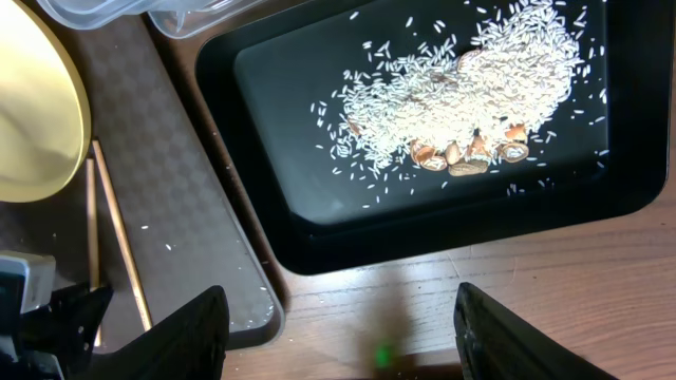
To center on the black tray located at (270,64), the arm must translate left.
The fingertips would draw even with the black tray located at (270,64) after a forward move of 19.4cm.
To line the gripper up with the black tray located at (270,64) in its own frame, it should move 4.8cm to the left and 5.0cm up.
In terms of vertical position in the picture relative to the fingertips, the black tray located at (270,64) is further up.
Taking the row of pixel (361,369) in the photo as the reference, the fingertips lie above it.
